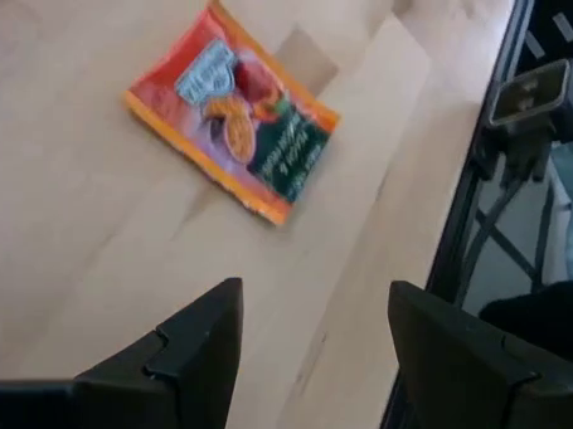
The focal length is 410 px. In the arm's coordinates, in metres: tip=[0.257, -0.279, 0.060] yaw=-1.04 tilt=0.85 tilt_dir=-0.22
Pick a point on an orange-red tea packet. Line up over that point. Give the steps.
Orange-red tea packet: pixel (218, 98)
Going straight down, the gripper lands at: (227, 308)
Gap right in the image ~ -0.009 m
Gap up in the image ~ 0.081 m
Image right, in the arm's axes = (cos(yaw), sin(yaw)) = (cos(-1.04), sin(-1.04)) = (0.506, -0.862)
Image up, in the arm's axes = (-sin(yaw), cos(yaw)) = (0.862, 0.506)
Move = gap right * image right + gap up * image up = -0.009 * (0.506, -0.862) + 0.081 * (0.862, 0.506) = (0.065, 0.049) m
Goal = tip + move = (0.257, -0.279) + (0.065, 0.049) = (0.322, -0.230) m
Distance to move = sqrt(0.065**2 + 0.049**2) = 0.081 m
Lined up already (within 0.02 m)? 0.081 >= 0.02, so no
